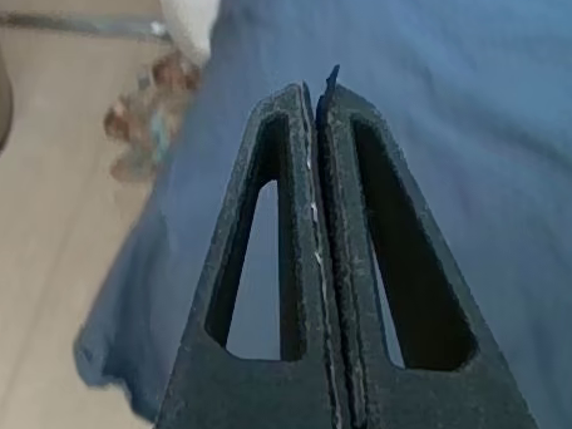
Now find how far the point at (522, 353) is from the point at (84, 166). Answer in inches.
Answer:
Around 31.1in, point to point.
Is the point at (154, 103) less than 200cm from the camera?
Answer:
yes
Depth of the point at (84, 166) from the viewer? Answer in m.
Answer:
Roughly 1.060m from the viewpoint.
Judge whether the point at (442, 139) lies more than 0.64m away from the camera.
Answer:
no
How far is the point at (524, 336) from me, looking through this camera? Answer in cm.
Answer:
36.6cm.
